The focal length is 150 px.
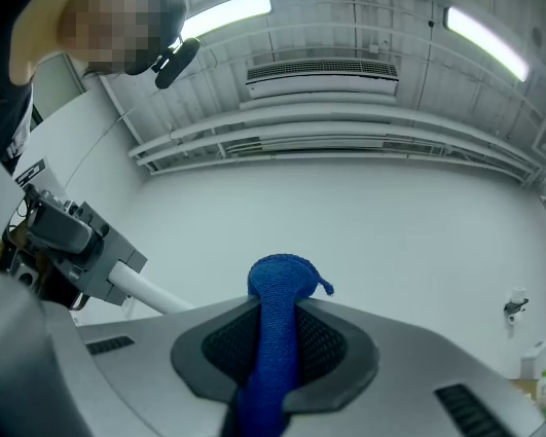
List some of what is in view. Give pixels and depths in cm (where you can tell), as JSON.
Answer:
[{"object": "brush handle", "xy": [150, 292]}, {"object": "cloth", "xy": [276, 292], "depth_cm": 9.2}]

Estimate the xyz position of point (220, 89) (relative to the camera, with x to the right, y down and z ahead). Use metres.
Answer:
(-0.580, -1.384, 1.361)

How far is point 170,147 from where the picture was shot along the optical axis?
5.682ft

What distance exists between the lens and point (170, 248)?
3.835 ft

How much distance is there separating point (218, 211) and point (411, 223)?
153.9 centimetres

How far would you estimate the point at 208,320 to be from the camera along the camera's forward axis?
64 millimetres

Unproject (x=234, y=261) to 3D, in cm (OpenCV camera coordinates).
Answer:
(-25.3, 28.5, 99.2)

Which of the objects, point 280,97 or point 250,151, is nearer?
point 280,97

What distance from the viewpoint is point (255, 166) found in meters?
1.630

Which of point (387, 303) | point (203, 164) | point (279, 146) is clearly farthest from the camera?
point (203, 164)

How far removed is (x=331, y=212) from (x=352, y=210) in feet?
0.515

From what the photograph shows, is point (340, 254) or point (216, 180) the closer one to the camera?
point (340, 254)

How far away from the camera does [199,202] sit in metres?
1.447

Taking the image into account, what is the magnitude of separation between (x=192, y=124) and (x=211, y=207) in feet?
3.049

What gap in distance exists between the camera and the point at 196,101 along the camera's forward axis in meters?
1.459

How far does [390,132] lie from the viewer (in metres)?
1.064

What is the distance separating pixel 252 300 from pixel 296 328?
33 mm

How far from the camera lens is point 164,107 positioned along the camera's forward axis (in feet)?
4.890
